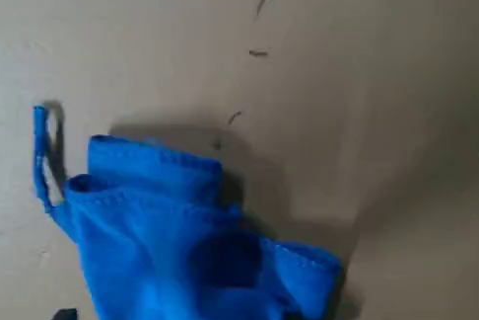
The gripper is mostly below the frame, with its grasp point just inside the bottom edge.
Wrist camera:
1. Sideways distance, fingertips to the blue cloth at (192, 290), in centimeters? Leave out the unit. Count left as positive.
-0.4
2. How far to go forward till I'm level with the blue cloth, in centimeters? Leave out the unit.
0.5
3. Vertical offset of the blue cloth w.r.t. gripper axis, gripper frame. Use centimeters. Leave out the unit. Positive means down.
-0.9
